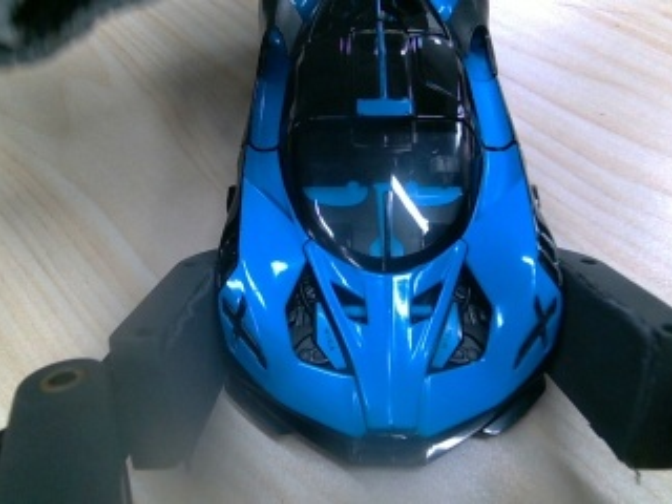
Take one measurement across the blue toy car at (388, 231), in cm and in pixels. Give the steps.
Real span ≈ 5.6 cm
Opposite edges: (225, 231), (547, 231)
Span in the image = 547 − 225 = 322 px
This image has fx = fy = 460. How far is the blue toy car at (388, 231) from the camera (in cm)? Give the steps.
Distance = focal length × real span ÷ span in the image = 460 × 5.6 ÷ 322 = 8.0 cm
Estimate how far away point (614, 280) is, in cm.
7.5
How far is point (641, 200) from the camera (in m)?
0.124
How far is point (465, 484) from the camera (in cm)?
9.0
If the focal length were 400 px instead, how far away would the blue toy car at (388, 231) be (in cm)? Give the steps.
Distance = focal length × real span ÷ span in the image = 400 × 5.6 ÷ 322 = 7.0 cm
